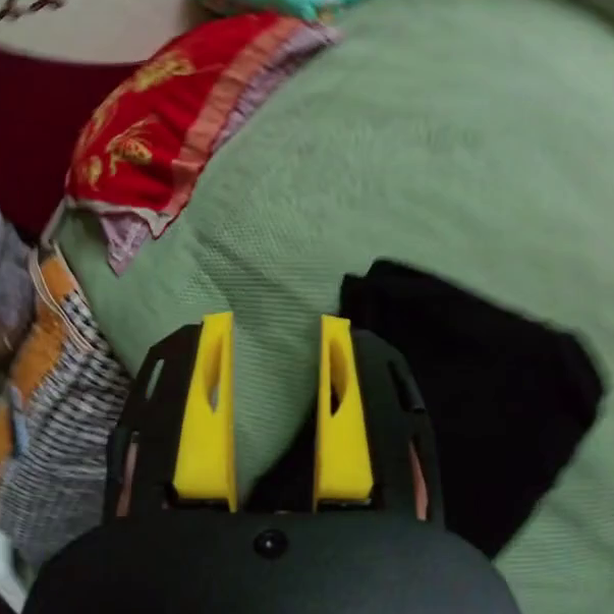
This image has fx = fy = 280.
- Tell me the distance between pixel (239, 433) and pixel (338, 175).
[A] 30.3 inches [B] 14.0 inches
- B
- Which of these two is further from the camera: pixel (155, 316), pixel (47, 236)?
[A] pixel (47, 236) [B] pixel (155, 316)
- A
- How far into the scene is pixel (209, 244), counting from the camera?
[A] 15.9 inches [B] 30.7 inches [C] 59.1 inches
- A
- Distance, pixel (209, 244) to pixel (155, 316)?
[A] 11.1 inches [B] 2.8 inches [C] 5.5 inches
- C
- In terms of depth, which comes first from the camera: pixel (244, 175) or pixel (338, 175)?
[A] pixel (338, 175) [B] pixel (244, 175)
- A
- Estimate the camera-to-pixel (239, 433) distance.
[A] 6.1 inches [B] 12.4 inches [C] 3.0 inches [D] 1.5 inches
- B
